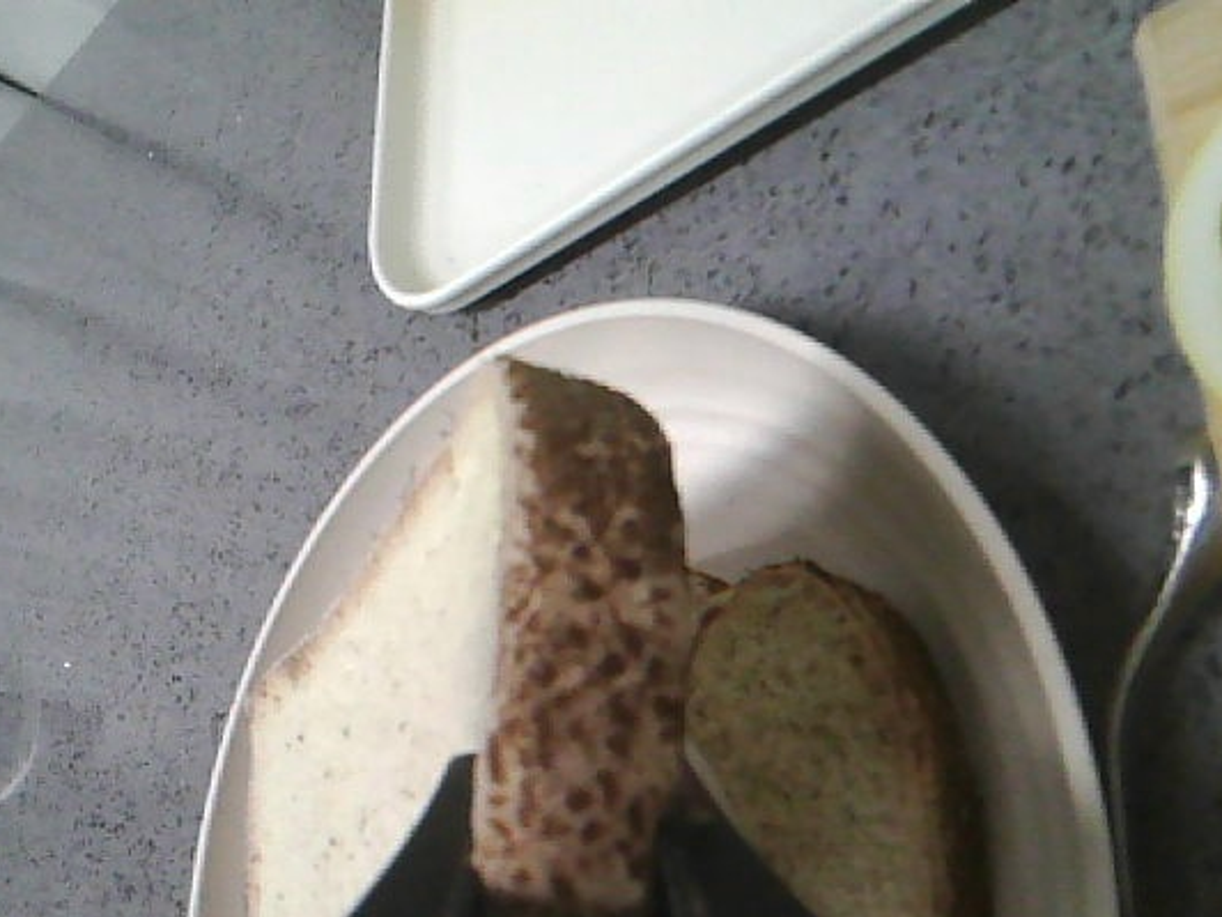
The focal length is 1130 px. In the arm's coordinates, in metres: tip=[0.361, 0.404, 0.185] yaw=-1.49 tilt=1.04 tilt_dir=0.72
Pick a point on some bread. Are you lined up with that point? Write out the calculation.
Bread: pixel (823, 741)
Where the gripper would land if it went straight down: (833, 867)
Offset right in the image ≈ 0.001 m
Offset up in the image ≈ 0.016 m
Image right, in the arm's axes = (cos(yaw), sin(yaw)) = (cos(-1.49), sin(-1.49)) = (0.081, -0.997)
Image up, in the arm's axes = (-sin(yaw), cos(yaw)) = (0.997, 0.081)
Move = offset right × image right + offset up × image up = 0.001 × (0.081, -0.997) + 0.016 × (0.997, 0.081) = (0.016, 0.000) m
Goal = tip + move = (0.361, 0.404) + (0.016, 0.000) = (0.377, 0.404) m
Distance to move = √(0.016² + 0.000²) = 0.016 m
Lined up (within 0.02 m)? 0.016 < 0.02, so yes
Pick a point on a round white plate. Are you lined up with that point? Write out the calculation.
Round white plate: pixel (798, 458)
Where the gripper would land if it went straight down: (833, 867)
Offset right in the image ≈ -0.003 m
Offset up in the image ≈ 0.062 m
Image right, in the arm's axes = (cos(yaw), sin(yaw)) = (cos(-1.49), sin(-1.49)) = (0.081, -0.997)
Image up, in the arm's axes = (-sin(yaw), cos(yaw)) = (0.997, 0.081)
Move = offset right × image right + offset up × image up = -0.003 × (0.081, -0.997) + 0.062 × (0.997, 0.081) = (0.062, 0.008) m
Goal = tip + move = (0.361, 0.404) + (0.062, 0.008) = (0.423, 0.412) m
Distance to move = √(0.062² + 0.008²) = 0.063 m
Lined up (within 0.02 m)? 0.063 ≥ 0.02, so no
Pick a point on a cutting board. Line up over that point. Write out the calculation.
Cutting board: pixel (1200, 47)
Where the gripper would land if it went straight down: (833, 867)
Offset right in the image ≈ 0.062 m
Offset up in the image ≈ 0.099 m
Image right, in the arm's axes = (cos(yaw), sin(yaw)) = (cos(-1.49), sin(-1.49)) = (0.081, -0.997)
Image up, in the arm's axes = (-sin(yaw), cos(yaw)) = (0.997, 0.081)
Move = offset right × image right + offset up × image up = 0.062 × (0.081, -0.997) + 0.099 × (0.997, 0.081) = (0.104, -0.054) m
Goal = tip + move = (0.361, 0.404) + (0.104, -0.054) = (0.465, 0.350) m
Distance to move = √(0.104² + (-0.054)²) = 0.117 m
Lined up before moving (within 0.02 m)? 0.117 ≥ 0.02, so no
